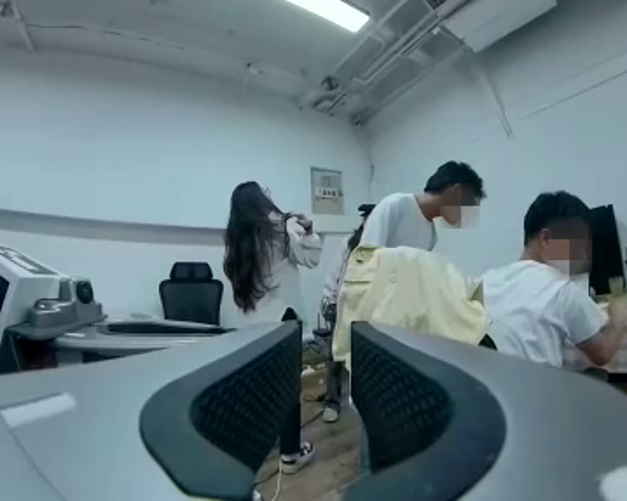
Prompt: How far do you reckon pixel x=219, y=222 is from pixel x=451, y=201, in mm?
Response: about 2101 mm

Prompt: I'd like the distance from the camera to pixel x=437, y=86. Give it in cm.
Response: about 233.0 cm

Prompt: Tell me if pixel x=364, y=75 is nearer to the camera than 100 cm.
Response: no

